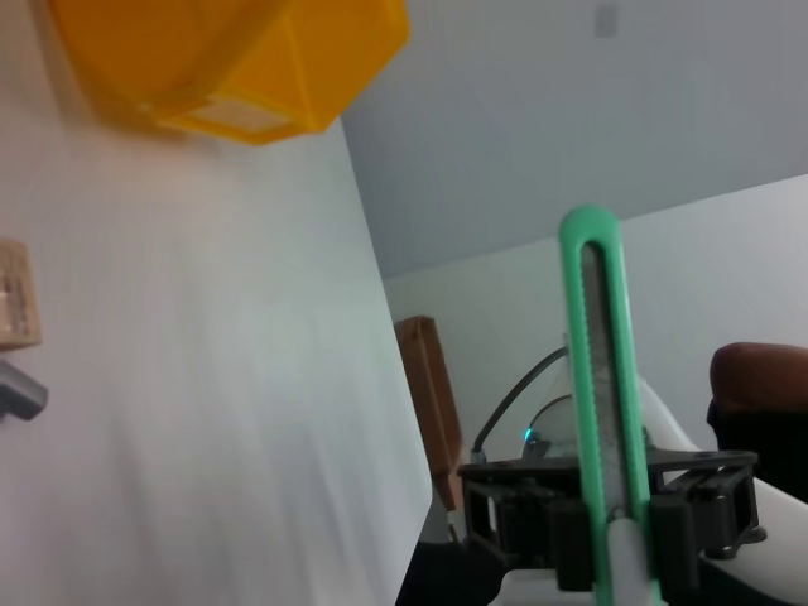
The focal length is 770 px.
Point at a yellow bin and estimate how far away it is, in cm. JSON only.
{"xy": [293, 57], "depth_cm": 40.2}
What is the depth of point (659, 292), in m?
2.474
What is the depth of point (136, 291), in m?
0.320
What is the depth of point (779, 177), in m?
0.796
